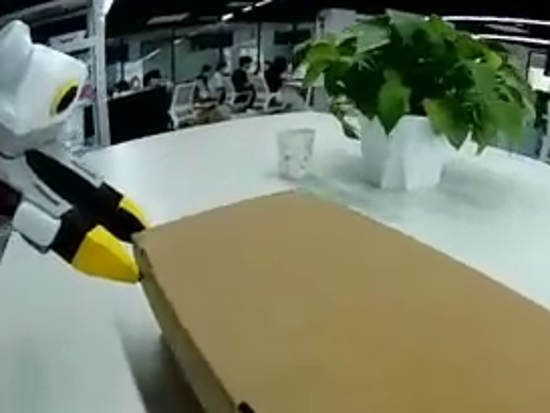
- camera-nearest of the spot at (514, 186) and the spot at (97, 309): the spot at (97, 309)
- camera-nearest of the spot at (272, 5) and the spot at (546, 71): the spot at (546, 71)
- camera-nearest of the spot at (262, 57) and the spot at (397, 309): the spot at (397, 309)
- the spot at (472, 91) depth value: 56.4 cm
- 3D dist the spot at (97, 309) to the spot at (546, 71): 625.6 cm
